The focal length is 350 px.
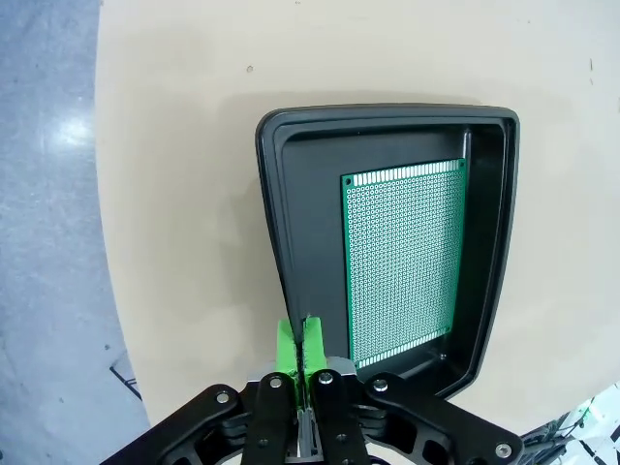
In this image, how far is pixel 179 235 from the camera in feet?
0.545

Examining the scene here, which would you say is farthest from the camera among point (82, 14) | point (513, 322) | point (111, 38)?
point (82, 14)

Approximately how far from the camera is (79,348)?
105.4cm

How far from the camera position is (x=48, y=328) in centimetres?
99.9

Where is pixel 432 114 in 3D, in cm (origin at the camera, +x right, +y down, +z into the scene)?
(5.2, -5.2, 13.6)

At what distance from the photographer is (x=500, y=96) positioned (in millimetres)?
172

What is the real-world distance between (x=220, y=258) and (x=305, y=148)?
7.2cm

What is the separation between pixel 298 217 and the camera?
0.153 meters

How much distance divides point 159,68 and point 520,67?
20.0 cm

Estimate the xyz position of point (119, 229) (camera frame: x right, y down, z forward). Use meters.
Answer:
(-0.095, -0.004, 0.158)

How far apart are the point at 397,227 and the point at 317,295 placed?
5.3 cm

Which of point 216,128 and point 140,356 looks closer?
point 216,128

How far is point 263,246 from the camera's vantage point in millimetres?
177

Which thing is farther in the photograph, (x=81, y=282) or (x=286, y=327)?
(x=81, y=282)

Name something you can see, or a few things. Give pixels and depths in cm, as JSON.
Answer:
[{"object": "ESD tray", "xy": [274, 203], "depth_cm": 11.7}, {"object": "BCB", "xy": [402, 257], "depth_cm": 18.1}]

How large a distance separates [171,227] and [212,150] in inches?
1.69

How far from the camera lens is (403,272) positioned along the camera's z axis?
0.607 feet

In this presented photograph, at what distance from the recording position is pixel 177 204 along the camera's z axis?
0.527 feet
